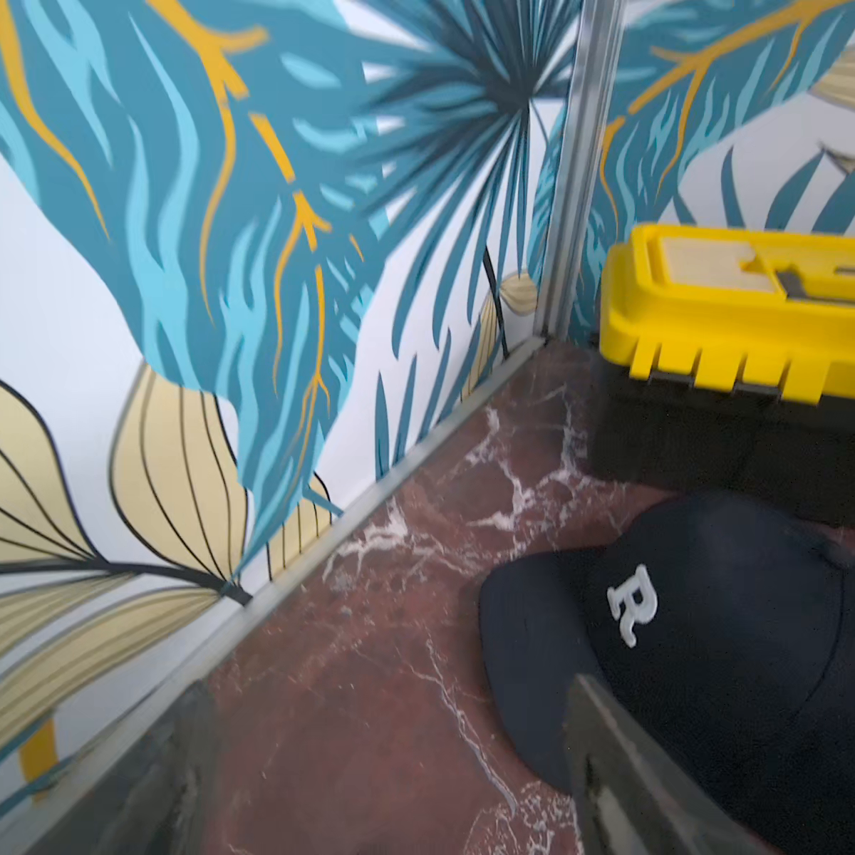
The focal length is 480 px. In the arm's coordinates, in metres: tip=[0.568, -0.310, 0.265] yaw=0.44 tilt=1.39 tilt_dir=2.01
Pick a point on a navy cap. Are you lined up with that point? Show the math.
Navy cap: at (742, 666)
Where the gripper would land if it went straight down: below the picture
Error right in the picture ≈ 0.175 m
Error up in the picture ≈ 0.078 m
Picture right, in the arm's axes = (cos(yaw), sin(yaw)) = (cos(0.44), sin(0.44)) = (0.905, 0.426)
Picture up, in the arm's axes = (-sin(yaw), cos(yaw)) = (-0.426, 0.905)
Move = error right × picture right + error up × picture up = 0.175 × (0.905, 0.426) + 0.078 × (-0.426, 0.905) = (0.125, 0.145) m
Target = tip + move = (0.568, -0.310) + (0.125, 0.145) = (0.693, -0.165) m
Length of the move = √(0.125² + 0.145²) = 0.191 m
Lined up (within 0.02 m)? 0.191 ≥ 0.02, so no
